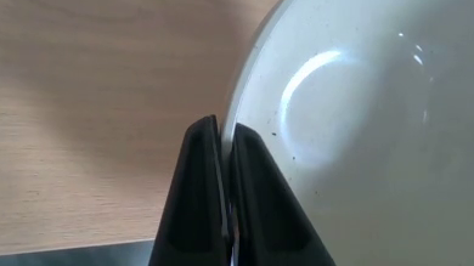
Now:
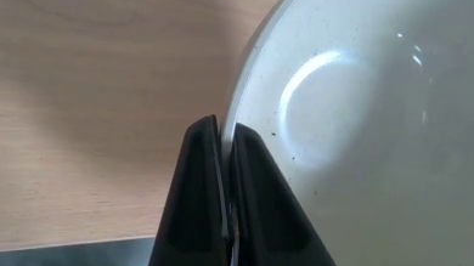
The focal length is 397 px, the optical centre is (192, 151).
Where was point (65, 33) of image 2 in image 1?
[67, 29]
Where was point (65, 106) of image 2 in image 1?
[67, 105]
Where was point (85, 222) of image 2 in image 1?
[88, 225]
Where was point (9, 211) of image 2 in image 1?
[10, 214]
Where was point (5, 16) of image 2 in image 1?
[6, 12]
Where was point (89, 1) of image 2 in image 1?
out of view
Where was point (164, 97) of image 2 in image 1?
[169, 96]
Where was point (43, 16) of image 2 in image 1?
[45, 12]
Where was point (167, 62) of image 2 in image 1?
[172, 60]
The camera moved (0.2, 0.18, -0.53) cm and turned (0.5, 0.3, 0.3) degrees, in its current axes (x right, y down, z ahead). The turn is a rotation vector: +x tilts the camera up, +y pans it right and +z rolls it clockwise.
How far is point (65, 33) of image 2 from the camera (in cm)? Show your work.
In image 1: (67, 29)
Lens distortion: small
Without the rotation = (67, 29) rotated by (-0.5, -0.3, -0.3) degrees = (64, 33)
Disparity in x = 64 − 65 = -1 px, too small to triangulate
Depth ≈ 18.2 cm
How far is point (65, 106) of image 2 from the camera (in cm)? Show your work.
In image 1: (67, 105)
Lens distortion: small
Without the rotation = (67, 105) rotated by (-0.5, -0.3, -0.3) degrees = (65, 109)
Disparity in y = 109 − 106 = 3 px, too small to triangulate
Depth ≈ 17.7 cm
